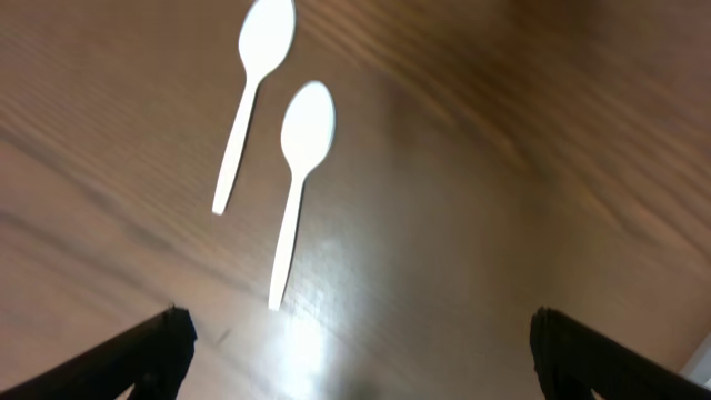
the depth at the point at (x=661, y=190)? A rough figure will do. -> It's about 25 cm away.
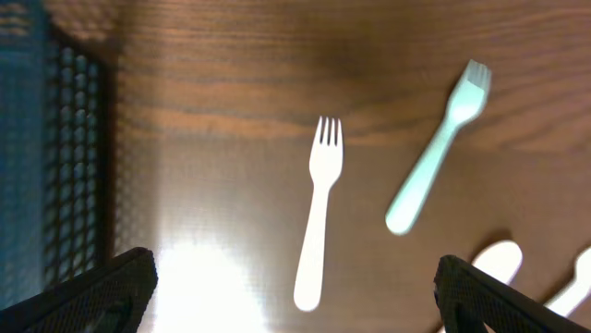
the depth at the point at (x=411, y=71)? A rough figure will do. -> It's about 25 cm away.
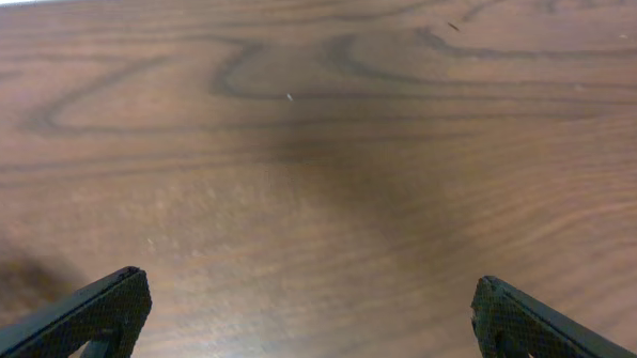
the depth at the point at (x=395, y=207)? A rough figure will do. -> It's about 25 cm away.
